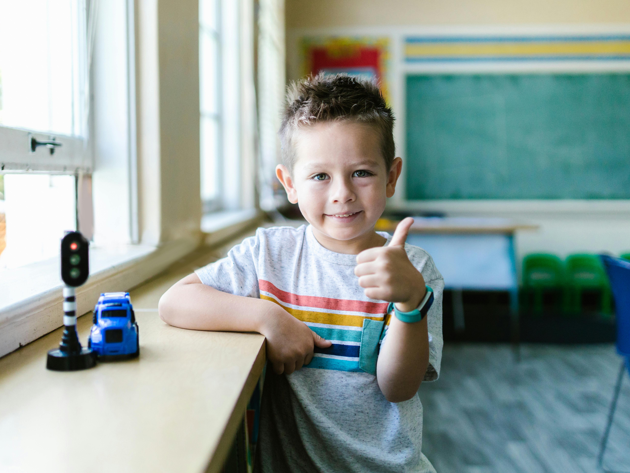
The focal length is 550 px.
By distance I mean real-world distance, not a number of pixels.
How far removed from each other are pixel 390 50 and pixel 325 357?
4418mm

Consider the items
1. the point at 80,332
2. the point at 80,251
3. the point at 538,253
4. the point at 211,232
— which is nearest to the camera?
the point at 80,251

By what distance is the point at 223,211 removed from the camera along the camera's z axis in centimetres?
300

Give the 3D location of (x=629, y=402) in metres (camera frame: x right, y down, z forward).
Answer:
(1.56, 0.83, 2.71)

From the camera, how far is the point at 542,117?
15.9 ft

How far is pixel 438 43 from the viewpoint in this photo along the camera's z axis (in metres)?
4.87

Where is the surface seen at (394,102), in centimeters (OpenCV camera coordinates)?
(71, -119, 490)

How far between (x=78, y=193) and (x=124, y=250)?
18 centimetres

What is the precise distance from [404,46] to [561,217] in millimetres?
2071

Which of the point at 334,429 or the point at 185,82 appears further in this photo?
the point at 185,82

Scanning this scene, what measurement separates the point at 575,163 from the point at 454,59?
1.42m

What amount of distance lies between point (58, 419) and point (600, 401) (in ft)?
9.29

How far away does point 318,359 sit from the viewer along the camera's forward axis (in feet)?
3.13

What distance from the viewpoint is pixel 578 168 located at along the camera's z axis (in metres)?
4.86

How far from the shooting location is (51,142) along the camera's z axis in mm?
1138

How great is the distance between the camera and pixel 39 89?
117cm

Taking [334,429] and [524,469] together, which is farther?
[524,469]

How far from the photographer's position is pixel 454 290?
460 centimetres

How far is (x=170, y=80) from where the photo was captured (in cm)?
150

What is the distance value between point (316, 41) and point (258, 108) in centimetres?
200

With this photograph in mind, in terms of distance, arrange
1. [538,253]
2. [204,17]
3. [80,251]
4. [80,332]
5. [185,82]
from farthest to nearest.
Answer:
1. [538,253]
2. [204,17]
3. [185,82]
4. [80,332]
5. [80,251]

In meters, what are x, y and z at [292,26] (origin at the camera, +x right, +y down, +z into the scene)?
(-0.20, -1.90, 5.00)

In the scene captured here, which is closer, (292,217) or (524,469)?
(524,469)
